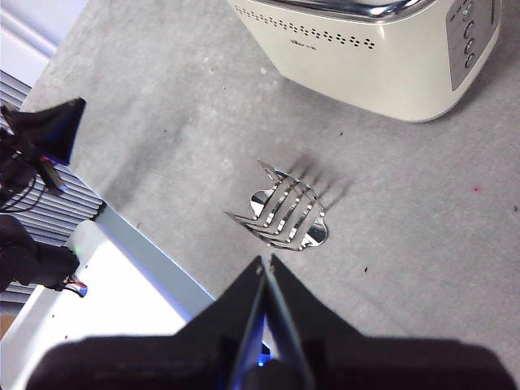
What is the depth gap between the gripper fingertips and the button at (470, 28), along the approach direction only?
approximately 22 cm
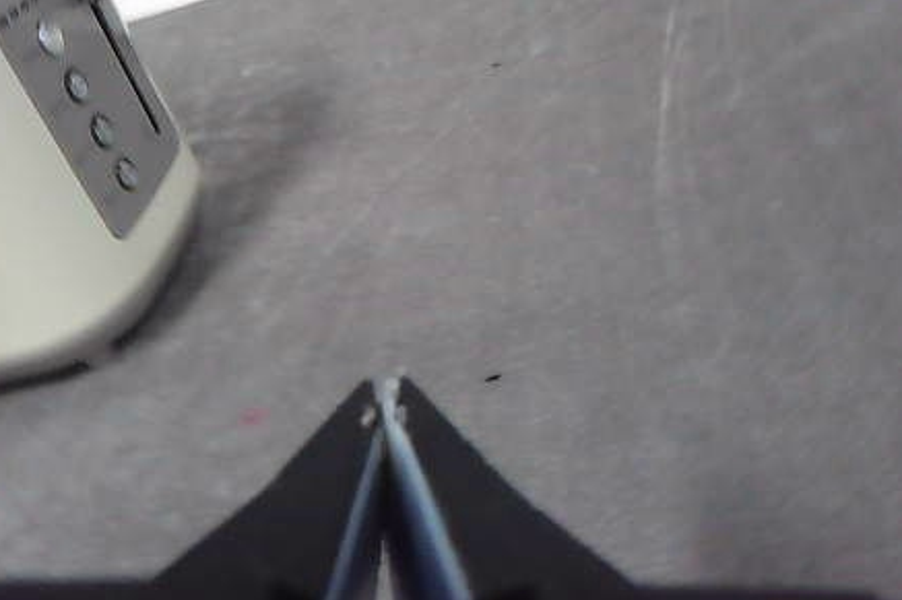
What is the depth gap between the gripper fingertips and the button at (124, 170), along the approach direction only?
approximately 27 cm
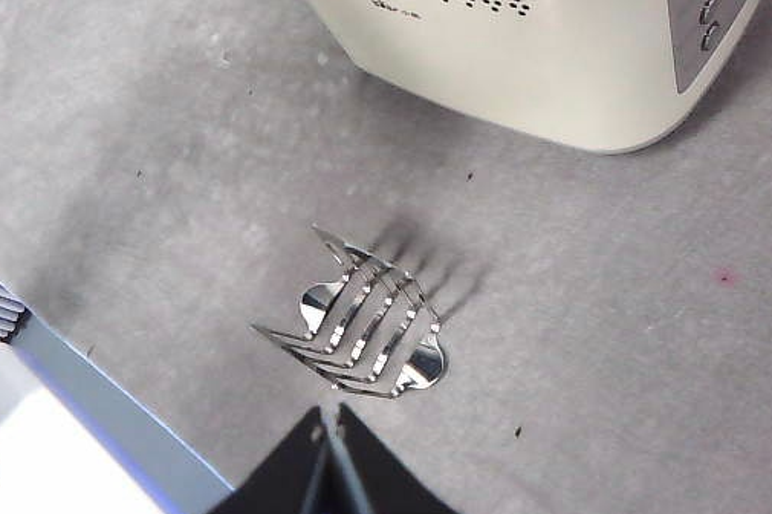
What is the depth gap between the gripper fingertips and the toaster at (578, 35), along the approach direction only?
approximately 21 cm
